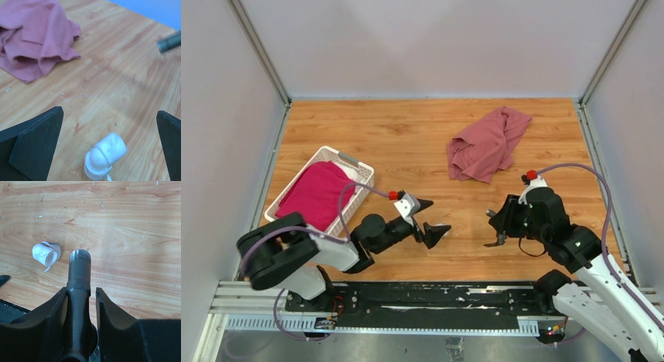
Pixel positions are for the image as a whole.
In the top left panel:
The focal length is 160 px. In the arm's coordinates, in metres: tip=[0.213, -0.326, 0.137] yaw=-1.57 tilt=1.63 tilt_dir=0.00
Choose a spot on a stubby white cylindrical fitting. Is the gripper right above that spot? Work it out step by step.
Stubby white cylindrical fitting: at (105, 154)
Where the gripper would land: (101, 144)
Error right in the picture ≈ 0.004 m
Error up in the picture ≈ -0.012 m
Picture right, in the arm's axes = (cos(yaw), sin(yaw)) = (cos(-1.57), sin(-1.57)) = (0.001, -1.000)
Picture up, in the arm's axes = (-sin(yaw), cos(yaw)) = (1.000, 0.001)
Move = error right × picture right + error up × picture up = 0.004 × (0.001, -1.000) + (-0.012) × (1.000, 0.001) = (-0.012, -0.004) m
New position = tip + move = (0.213, -0.326) + (-0.012, -0.004) = (0.201, -0.330) m
Length of the move = √((-0.012)² + (-0.004)²) = 0.013 m
Lined up (within 0.02 m)? 0.013 < 0.02, so yes
